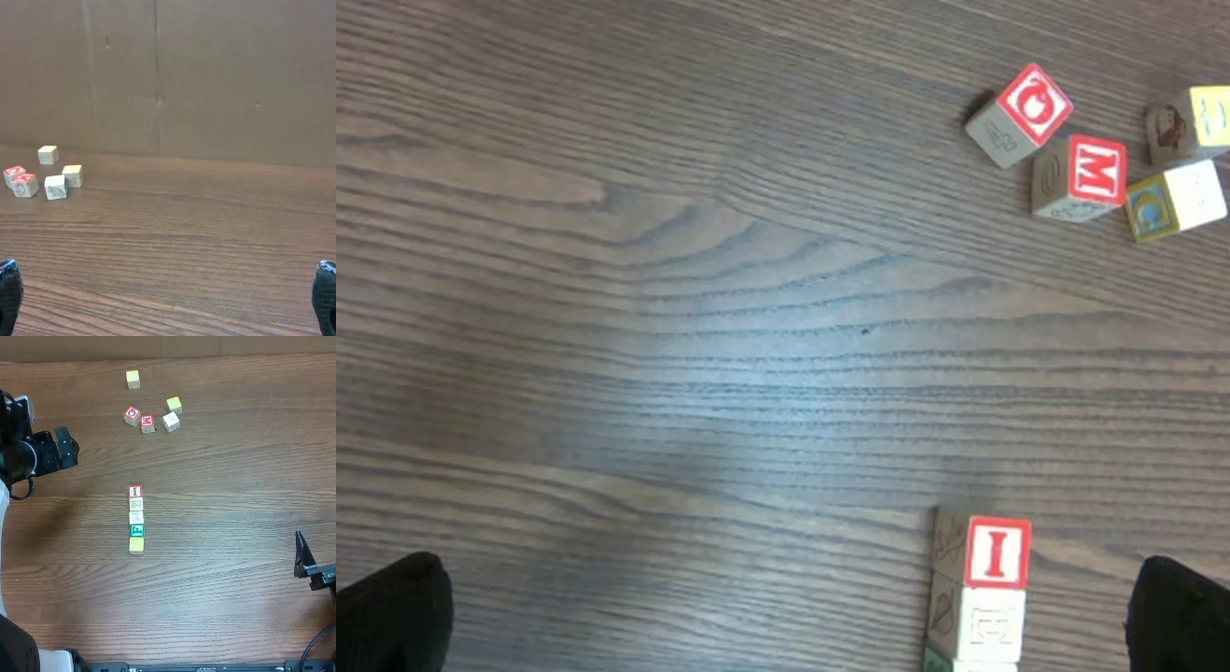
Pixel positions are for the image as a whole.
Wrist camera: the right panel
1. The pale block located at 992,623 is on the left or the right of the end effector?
right
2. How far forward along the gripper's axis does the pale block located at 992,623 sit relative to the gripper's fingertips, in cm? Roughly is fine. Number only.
13
